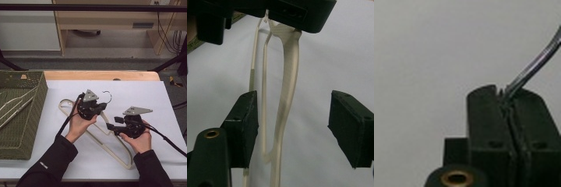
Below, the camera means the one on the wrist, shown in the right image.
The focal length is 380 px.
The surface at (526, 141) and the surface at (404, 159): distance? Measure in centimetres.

16.2

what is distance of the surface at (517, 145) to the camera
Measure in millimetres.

84

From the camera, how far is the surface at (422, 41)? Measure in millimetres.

310

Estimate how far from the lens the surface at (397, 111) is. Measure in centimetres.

25.7

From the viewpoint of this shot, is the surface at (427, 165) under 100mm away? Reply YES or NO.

NO

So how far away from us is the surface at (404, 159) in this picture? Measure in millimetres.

232

